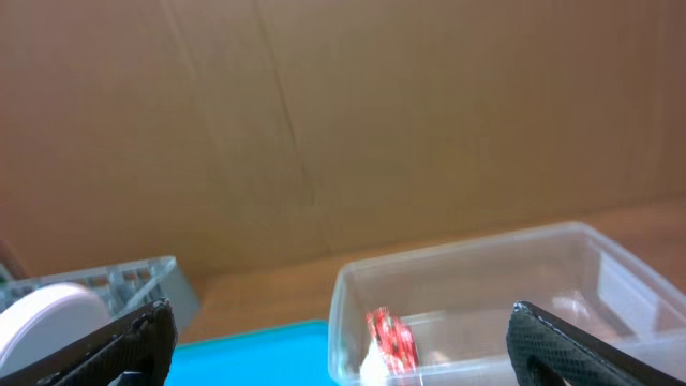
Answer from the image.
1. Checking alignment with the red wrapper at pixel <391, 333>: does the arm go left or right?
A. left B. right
B
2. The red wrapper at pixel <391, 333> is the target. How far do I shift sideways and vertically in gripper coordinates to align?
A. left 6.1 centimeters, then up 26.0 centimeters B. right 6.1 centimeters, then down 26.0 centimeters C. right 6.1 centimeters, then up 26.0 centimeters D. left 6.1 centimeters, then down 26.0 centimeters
B
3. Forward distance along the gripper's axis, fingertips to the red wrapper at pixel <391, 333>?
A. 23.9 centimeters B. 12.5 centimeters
A
